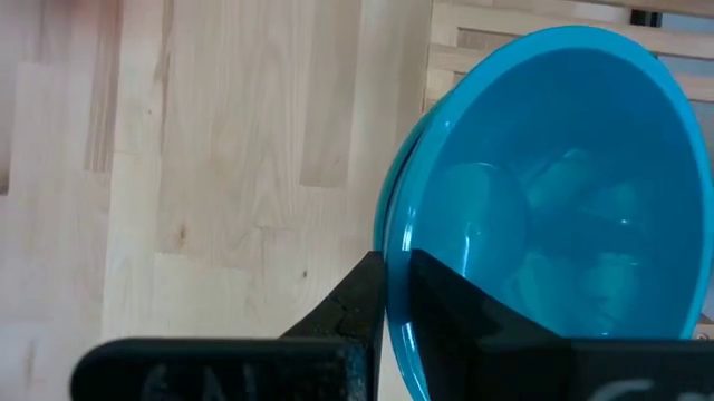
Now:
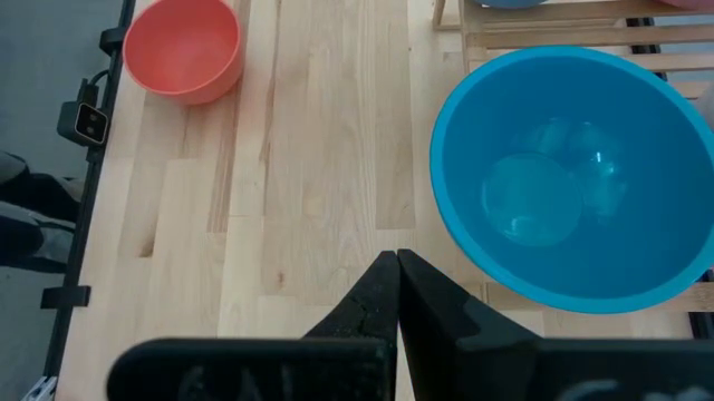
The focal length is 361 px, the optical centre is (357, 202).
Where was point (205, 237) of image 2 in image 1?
[82, 176]
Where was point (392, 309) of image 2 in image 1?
on the gripper
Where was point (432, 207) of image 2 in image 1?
[369, 164]
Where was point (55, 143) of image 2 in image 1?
out of view
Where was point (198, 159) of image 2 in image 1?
[65, 66]
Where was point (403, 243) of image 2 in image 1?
[330, 204]
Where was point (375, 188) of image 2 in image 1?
[304, 134]
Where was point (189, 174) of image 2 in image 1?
[53, 86]
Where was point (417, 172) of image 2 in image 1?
[357, 118]
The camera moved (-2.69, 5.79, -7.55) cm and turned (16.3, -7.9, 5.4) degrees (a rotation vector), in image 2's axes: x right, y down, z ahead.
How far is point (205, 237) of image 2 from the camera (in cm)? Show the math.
Same point in image 1: (82, 176)
Lens distortion: small
With the camera's turn undone = (82, 176) rotated by (-16.3, 7.9, -5.4) degrees = (151, 300)
Parallax in y = 300 − 237 = 63 px
Pixels from centre = 300 − 202 = 98 px
Depth = (focal length × move down − pixels from centre × move ahead) / parallax = (361 × 5.79 − 98 × (-7.55)) / 63 = (2090.19 − (-739.9)) / 63 = 2830.09 / 63 = 44.9 cm
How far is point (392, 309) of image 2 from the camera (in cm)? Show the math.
Same point in image 1: it moves with the camera, so can't triangulate
Estimated depth ≈ 6.8 cm
